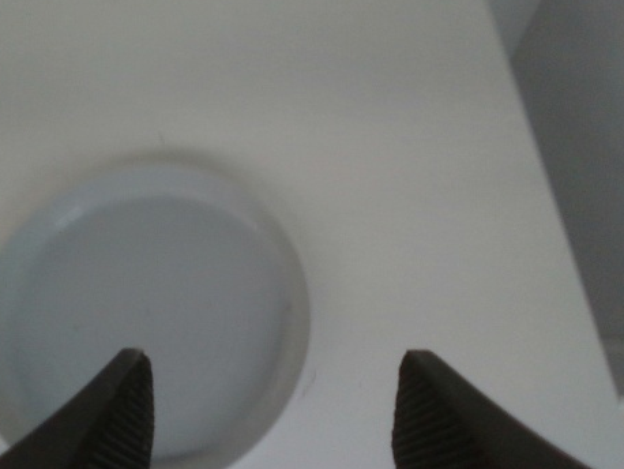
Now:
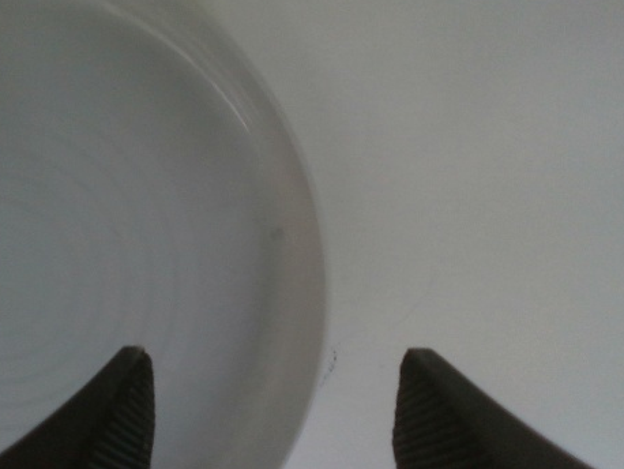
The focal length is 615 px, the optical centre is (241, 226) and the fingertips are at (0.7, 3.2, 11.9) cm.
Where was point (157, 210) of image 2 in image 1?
[231, 294]
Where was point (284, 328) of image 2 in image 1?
[289, 357]
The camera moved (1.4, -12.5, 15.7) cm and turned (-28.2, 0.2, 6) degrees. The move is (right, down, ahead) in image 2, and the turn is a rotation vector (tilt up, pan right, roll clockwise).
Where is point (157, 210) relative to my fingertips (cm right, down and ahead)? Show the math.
Same point in image 1: (231, 294)
Lens distortion: small
Without the rotation = (231, 294) rotated by (28.2, -0.2, -6) degrees = (219, -20)
Shift in y = -20 - 210 = -230 px
Pixels from centre = -20 - 226 = -246 px
Depth = (focal length * move down - pixels from centre * move ahead) / shift = (615 * (-12.5) - (-246) * 15.7) / (-230) = (-7687.5 - (-3862.2)) / (-230) = -3825.3 / (-230) = 16.6 cm
Right of the camera = (x - centre x) * depth / focal length = (157 - 241) * 16.6 / 615 = -2.3 cm
Down from the camera = (y - centre y) * depth / focal length = (210 - 226) * 16.6 / 615 = -0.4 cm
Offset = (right, down, depth) - fingertips = (-2.3, -0.4, 16.6) - (0.7, 3.2, 11.9) = (-3.0, -3.6, 4.7) cm
Would closing now pinch that exact spot? no
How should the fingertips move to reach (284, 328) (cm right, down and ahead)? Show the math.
Same point in image 1: (289, 357)
Lens distortion: small
Without the rotation = (289, 357) rotated by (28.2, -0.2, -6) degrees = (285, 42)
Shift in y = 42 - 328 = -286 px
Pixels from centre = 42 - 226 = -184 px
Depth = (focal length * move down - pixels from centre * move ahead) / shift = (615 * (-12.5) - (-184) * 15.7) / (-286) = (-7687.5 - (-2888.8)) / (-286) = -4798.7 / (-286) = 16.8 cm
Right of the camera = (x - centre x) * depth / focal length = (284 - 241) * 16.8 / 615 = 1.2 cm
Down from the camera = (y - centre y) * depth / focal length = (328 - 226) * 16.8 / 615 = 2.8 cm
Offset = (right, down, depth) - fingertips = (1.2, 2.8, 16.8) - (0.7, 3.2, 11.9) = (0.5, -0.4, 4.9) cm
Would closing now pinch that exact spot? no
